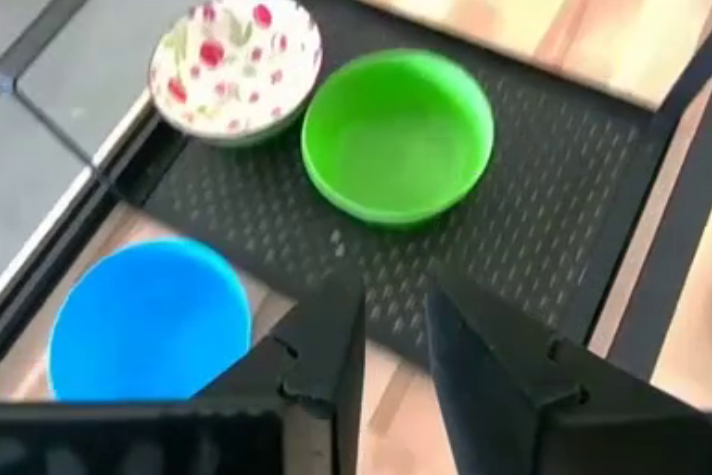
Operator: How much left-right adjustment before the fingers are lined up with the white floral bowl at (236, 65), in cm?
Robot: 8.9cm to the left
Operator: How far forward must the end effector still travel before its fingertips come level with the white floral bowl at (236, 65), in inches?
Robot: 13.9in
